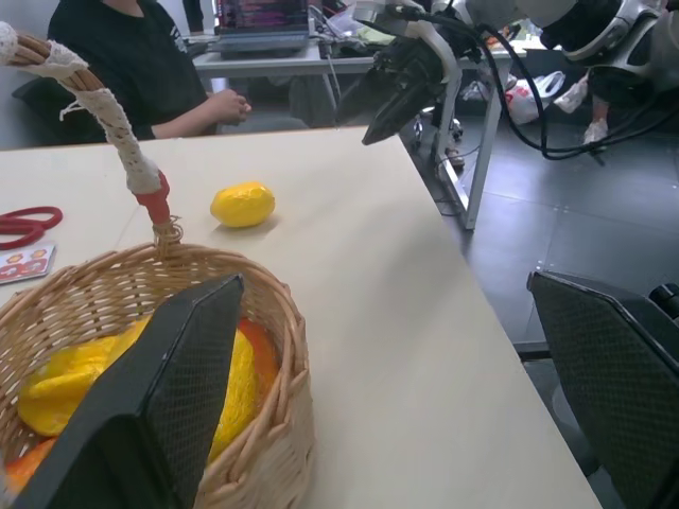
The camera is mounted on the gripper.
Q1. How far does the camera sit from the spot at (172, 244) in cm? Digits only.
A1. 31.1

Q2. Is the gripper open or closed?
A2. The gripper is open.

Q3. How far does the spot located at (139, 64) lie from the point of view of this shot in cm? Digits only.
A3. 93.9

Q4. Need depth of the spot at (214, 200) from the camera. Report lengths in cm. Digits only.
A4. 50.5

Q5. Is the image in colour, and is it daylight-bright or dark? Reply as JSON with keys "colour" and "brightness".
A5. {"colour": true, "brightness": "bright"}

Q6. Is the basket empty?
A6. No, it isn't.

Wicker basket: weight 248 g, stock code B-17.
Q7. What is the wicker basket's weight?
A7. 248 g

